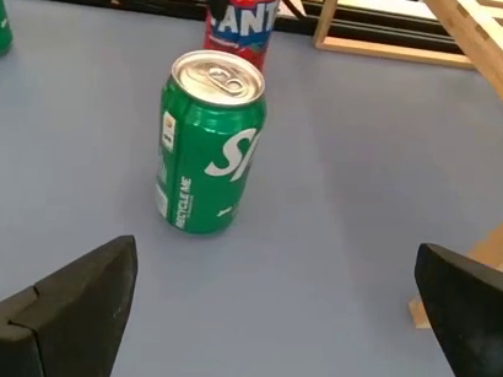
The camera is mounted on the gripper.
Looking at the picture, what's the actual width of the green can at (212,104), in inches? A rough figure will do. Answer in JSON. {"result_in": 2}
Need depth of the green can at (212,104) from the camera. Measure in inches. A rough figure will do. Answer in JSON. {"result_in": 9}
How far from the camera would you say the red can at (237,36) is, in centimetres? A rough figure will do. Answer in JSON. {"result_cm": 38}
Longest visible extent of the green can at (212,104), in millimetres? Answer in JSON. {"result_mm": 126}
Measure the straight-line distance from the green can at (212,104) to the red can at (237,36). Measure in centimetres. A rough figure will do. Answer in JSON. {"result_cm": 19}
